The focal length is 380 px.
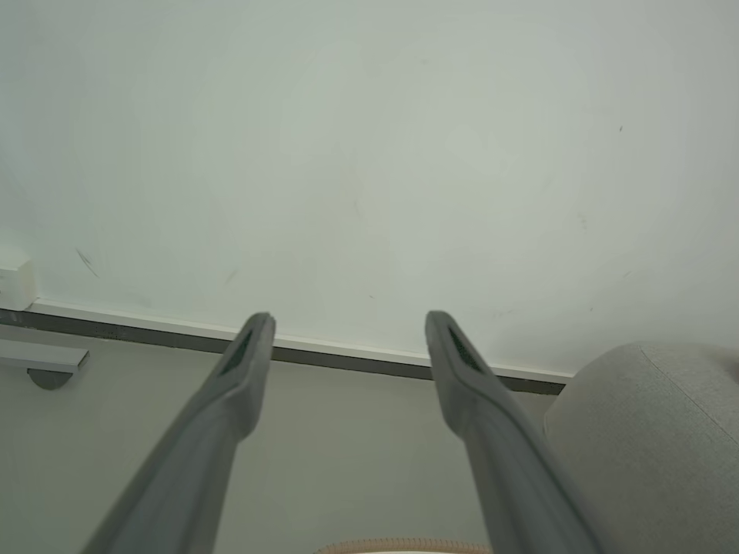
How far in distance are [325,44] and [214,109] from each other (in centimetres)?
19.2

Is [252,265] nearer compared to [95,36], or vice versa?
[95,36]

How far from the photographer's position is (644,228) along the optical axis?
0.762 m

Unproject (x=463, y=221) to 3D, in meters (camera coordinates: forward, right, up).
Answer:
(0.709, 0.172, 0.102)

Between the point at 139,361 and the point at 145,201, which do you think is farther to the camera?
the point at 139,361

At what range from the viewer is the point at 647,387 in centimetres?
53.5

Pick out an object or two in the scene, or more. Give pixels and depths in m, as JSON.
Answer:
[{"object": "white wall box", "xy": [1, 278], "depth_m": 0.595}]

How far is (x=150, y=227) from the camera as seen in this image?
25.08 inches

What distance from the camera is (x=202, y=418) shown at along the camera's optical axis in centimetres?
7.1

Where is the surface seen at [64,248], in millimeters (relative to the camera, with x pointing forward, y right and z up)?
(634, -556, 53)

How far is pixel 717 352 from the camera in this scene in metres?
0.570

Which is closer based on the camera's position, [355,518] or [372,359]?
[355,518]

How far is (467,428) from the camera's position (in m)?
0.079

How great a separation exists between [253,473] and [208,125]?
56.3cm

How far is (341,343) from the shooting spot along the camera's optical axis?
81.3 centimetres

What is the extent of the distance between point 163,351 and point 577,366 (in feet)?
3.137

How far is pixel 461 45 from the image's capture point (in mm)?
572

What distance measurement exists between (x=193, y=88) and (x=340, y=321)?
48.9cm
